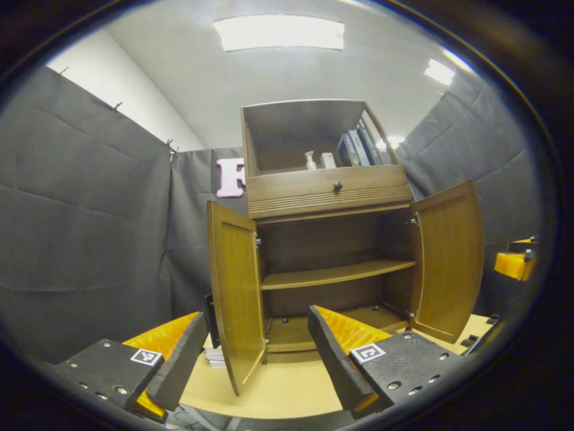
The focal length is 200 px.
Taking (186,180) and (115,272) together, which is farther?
(186,180)

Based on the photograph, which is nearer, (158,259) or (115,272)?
(115,272)

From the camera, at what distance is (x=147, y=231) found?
35.26 inches

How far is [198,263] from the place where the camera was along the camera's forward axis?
107.6cm

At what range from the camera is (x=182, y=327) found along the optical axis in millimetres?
106

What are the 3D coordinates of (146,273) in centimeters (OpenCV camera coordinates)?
(-74.3, 36.5, 78.6)

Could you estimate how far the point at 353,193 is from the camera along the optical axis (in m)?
0.596

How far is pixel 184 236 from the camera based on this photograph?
3.624ft

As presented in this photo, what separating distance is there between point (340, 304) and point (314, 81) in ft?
8.255

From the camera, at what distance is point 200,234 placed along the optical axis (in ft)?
3.709

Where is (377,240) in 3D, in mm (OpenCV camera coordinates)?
(470, 138, 900)

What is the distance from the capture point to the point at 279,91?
193.5 cm

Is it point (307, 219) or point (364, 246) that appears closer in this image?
point (307, 219)

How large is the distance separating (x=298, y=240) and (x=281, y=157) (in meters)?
0.561

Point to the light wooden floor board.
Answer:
[283,389]

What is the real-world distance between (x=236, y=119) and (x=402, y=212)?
8.432ft

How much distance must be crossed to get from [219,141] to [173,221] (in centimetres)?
223.0

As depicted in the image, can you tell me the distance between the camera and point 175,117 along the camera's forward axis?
6.258ft
